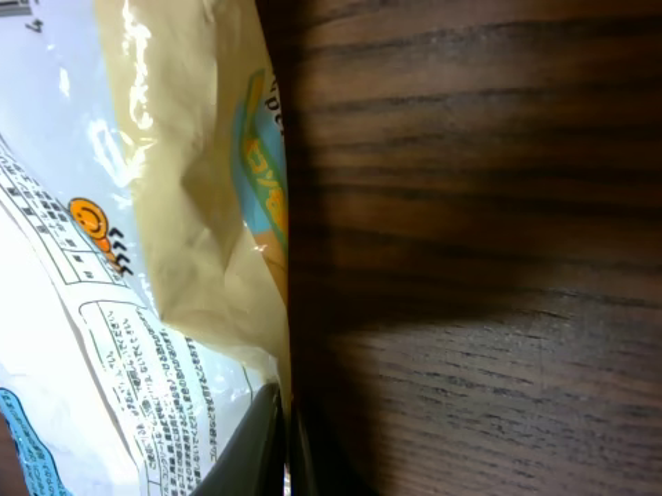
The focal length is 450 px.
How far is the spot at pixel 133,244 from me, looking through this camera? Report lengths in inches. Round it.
4 in
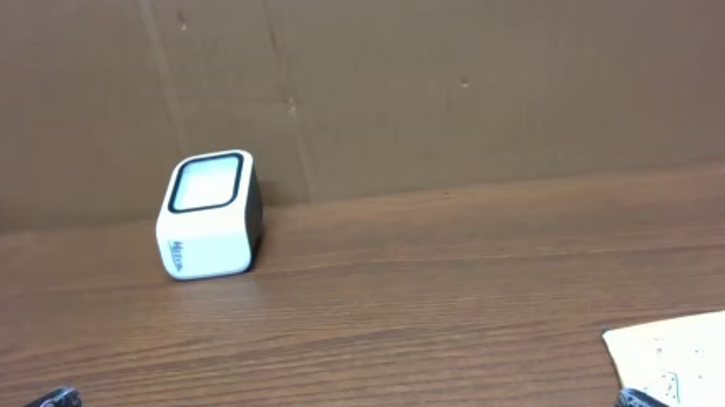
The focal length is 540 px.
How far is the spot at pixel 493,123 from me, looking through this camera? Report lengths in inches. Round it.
23 in
